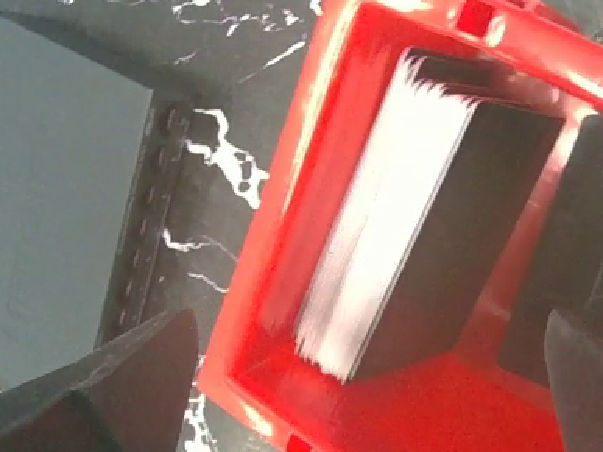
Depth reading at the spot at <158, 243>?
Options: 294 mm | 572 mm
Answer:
294 mm
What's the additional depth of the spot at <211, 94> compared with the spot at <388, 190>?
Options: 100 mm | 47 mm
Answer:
100 mm
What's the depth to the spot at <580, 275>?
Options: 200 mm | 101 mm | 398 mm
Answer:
200 mm
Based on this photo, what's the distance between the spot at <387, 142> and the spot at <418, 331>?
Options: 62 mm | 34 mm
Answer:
62 mm
